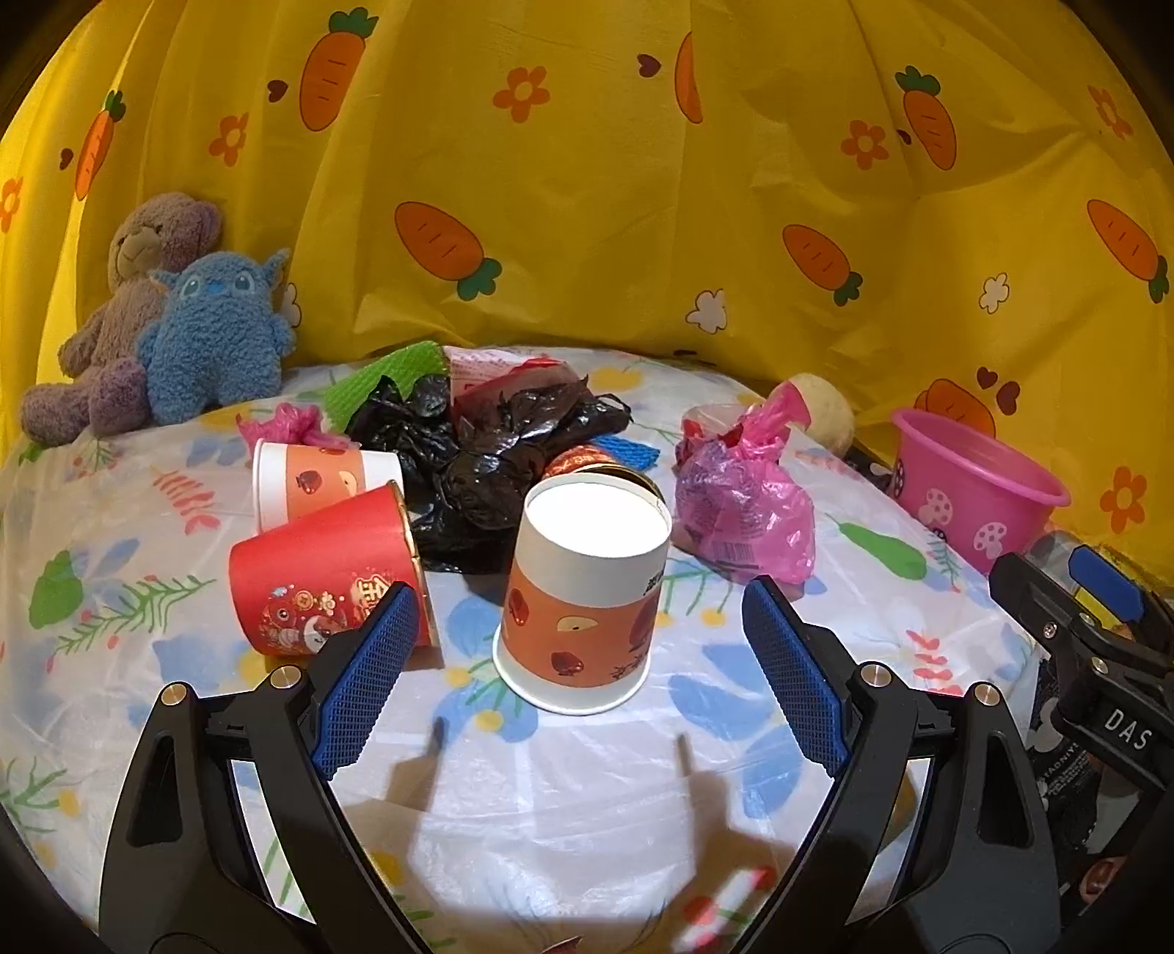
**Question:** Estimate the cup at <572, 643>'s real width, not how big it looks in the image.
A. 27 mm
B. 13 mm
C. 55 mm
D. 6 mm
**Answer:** C

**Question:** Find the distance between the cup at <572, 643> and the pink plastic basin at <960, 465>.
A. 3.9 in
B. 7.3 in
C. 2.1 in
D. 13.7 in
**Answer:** D

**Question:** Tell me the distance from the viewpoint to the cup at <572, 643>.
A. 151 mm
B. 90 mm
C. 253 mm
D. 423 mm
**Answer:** A

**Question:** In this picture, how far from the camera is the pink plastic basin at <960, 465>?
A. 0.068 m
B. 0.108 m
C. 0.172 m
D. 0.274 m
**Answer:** D

